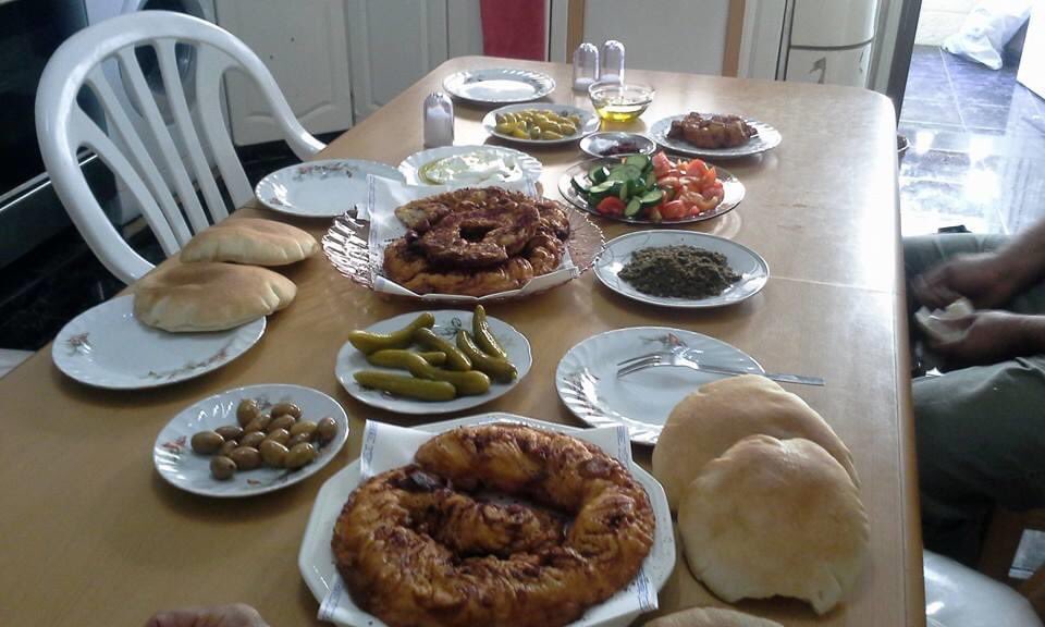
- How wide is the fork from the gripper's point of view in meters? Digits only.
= 0.02
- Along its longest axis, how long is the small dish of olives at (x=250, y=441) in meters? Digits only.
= 0.16
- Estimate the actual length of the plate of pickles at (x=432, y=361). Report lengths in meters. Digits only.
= 0.18
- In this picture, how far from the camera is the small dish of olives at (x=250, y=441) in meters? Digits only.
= 1.13
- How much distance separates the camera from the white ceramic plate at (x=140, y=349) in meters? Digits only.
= 1.28
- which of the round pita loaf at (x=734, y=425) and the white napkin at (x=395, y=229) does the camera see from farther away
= white napkin
